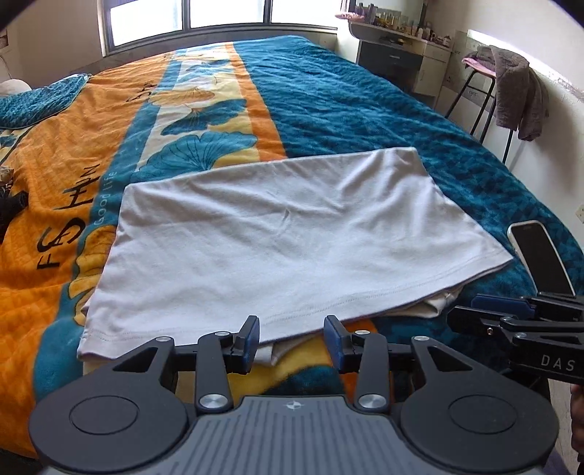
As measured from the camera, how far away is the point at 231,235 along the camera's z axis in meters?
0.283

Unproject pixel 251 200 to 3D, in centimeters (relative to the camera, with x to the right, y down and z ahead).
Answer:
(-5.2, -6.8, 31.9)

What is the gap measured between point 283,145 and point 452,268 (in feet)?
1.023

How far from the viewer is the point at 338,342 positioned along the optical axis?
10.9 cm

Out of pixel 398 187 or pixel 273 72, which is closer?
pixel 398 187

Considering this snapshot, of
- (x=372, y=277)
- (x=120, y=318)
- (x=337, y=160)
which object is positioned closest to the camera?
(x=120, y=318)

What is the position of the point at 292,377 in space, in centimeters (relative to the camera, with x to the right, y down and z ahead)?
(-0.2, 8.0, 16.9)

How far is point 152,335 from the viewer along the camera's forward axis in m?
0.183

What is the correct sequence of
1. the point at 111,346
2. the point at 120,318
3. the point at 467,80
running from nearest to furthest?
the point at 111,346
the point at 120,318
the point at 467,80

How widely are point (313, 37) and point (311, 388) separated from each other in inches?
94.20

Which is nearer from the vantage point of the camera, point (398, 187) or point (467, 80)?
point (398, 187)

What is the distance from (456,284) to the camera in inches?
8.63

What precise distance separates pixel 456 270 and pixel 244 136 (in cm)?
38.4

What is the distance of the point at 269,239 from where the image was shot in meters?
0.280

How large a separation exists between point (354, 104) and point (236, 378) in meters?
0.629

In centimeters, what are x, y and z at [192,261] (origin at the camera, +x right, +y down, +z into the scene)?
(-10.1, 0.4, 25.5)

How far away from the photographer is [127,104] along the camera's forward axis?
586 mm

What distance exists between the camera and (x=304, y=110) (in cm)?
51.3

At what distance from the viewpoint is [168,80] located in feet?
2.379

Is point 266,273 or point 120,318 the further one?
point 266,273

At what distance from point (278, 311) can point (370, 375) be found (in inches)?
5.29

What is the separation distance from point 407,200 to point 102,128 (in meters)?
0.689

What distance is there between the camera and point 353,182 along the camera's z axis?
347mm
